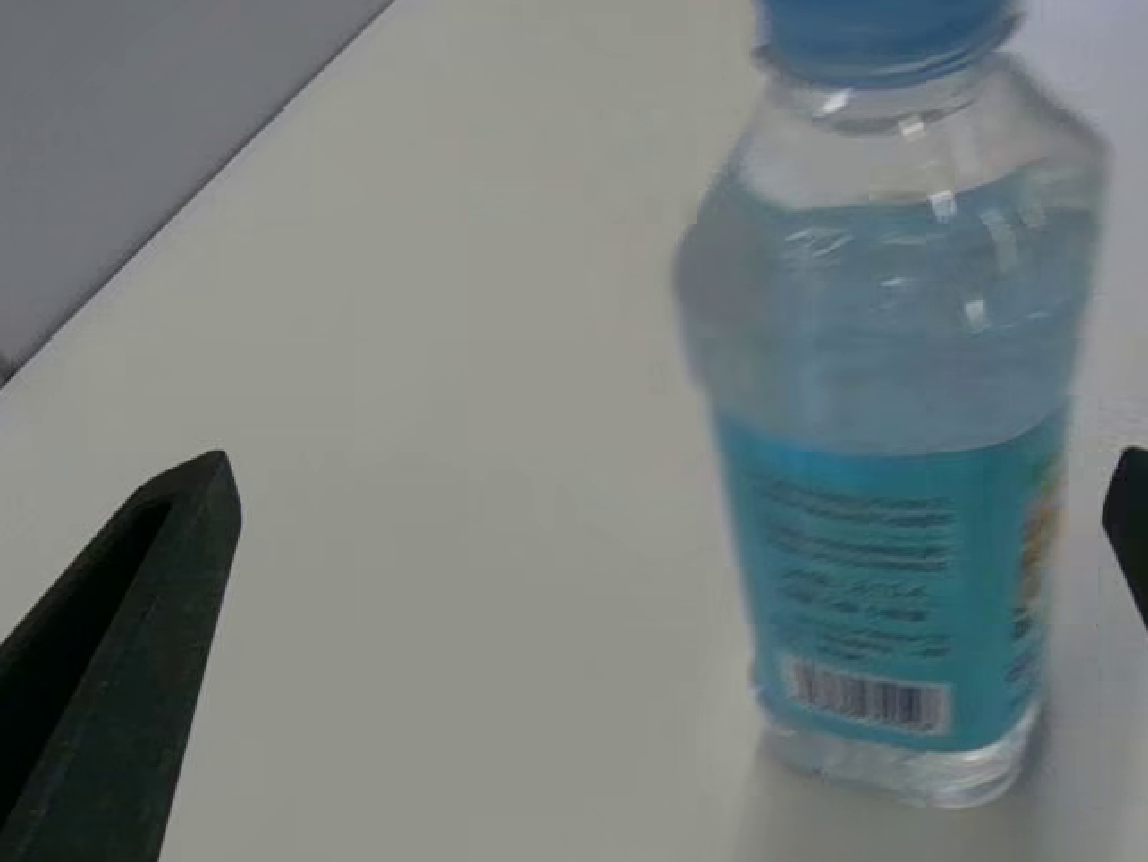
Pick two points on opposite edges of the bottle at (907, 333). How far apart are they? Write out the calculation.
Real size ≈ 5.5 cm
Opposite edges: (677, 304), (1078, 356)
Size in the image = sqrt((1078 - 677)^2 + (356 - 304)^2) = 404 px
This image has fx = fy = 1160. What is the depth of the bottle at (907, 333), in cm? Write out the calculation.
Distance from the camera = focal length * real size / size in the image = 1160 * 5.5 / 404 = 15.8 cm
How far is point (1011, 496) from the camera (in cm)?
16.8
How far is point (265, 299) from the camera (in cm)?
43.0
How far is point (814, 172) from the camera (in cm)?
14.7
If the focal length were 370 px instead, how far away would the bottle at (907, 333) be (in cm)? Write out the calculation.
Distance from the camera = focal length * real size / size in the image = 370 * 5.5 / 404 = 5.0 cm
